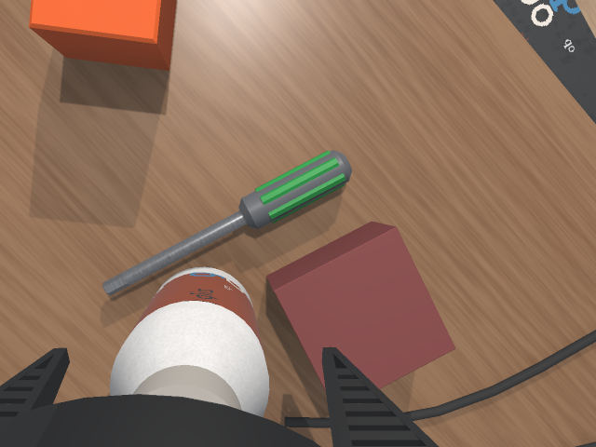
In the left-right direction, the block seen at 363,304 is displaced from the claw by 0.059 metres to the right.
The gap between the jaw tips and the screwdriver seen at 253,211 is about 0.087 metres.
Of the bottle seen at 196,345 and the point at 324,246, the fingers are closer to the bottle seen at 196,345.
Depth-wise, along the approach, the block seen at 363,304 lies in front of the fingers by 0.057 metres.
